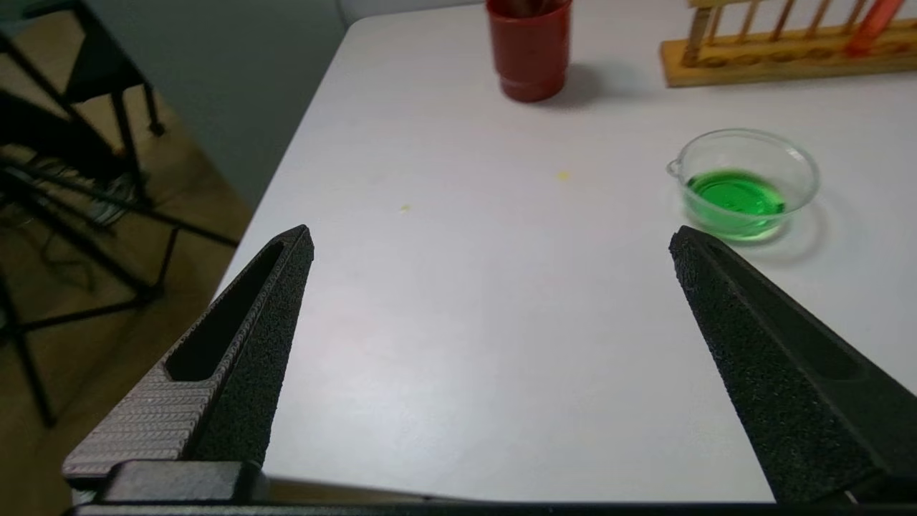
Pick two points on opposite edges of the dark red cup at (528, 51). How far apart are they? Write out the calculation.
Physical span ≈ 7.1 cm
Edge pixels: (493, 51), (569, 51)
Span in the image = 569 − 493 = 76 px
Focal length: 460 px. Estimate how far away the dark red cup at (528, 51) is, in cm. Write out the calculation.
Depth = focal length × physical span / span in the image = 460 × 7.1 / 76 = 43.0 cm
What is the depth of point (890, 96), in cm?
39.1
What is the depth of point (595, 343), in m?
0.308
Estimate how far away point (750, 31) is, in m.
0.475
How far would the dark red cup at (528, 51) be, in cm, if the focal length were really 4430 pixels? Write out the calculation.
Depth = focal length × physical span / span in the image = 4430 × 7.1 / 76 = 413.9 cm
